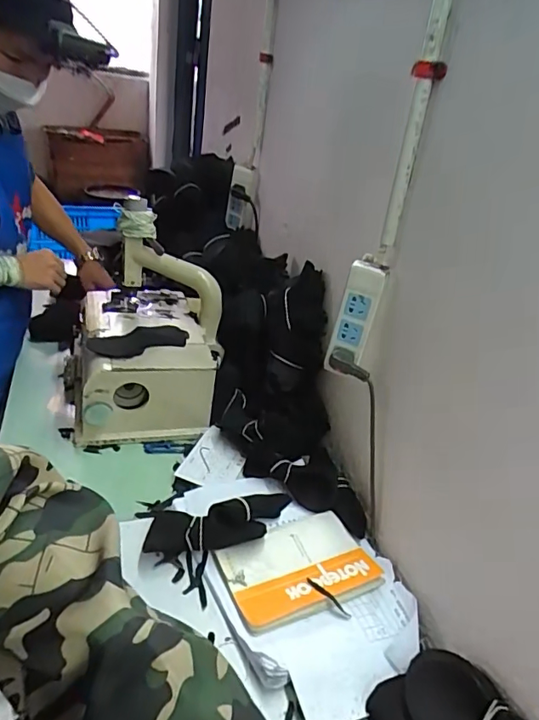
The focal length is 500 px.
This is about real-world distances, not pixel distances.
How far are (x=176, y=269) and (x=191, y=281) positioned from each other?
0.125 feet

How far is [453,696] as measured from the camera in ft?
1.761

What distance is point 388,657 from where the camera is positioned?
59.8 cm

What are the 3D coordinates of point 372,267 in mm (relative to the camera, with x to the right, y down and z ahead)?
(141, -126, 690)

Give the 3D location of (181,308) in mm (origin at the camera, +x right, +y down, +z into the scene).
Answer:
(-190, -111, 1087)

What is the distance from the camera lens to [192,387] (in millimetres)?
903

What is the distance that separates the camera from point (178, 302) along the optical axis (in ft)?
3.640

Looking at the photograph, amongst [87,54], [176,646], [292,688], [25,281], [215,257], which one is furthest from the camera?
[215,257]

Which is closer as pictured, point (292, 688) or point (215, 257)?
point (292, 688)

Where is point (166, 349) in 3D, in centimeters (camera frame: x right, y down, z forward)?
(-18.9, -1.9, 92.1)

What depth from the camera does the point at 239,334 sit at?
3.298ft

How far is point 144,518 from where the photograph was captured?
748 millimetres

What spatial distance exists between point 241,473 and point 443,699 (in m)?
0.422

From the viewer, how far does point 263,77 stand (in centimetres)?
118.5

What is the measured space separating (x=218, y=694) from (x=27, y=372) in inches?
40.47

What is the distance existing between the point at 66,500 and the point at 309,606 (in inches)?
16.24

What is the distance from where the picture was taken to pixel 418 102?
616 mm

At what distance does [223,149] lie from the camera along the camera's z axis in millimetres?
1562

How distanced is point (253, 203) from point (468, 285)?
657mm

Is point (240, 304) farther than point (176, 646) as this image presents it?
Yes

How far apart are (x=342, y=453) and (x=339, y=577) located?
226mm

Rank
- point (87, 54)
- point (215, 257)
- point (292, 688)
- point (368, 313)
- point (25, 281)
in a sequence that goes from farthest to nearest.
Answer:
point (215, 257) > point (25, 281) > point (87, 54) > point (368, 313) > point (292, 688)

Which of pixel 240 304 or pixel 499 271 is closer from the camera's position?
pixel 499 271
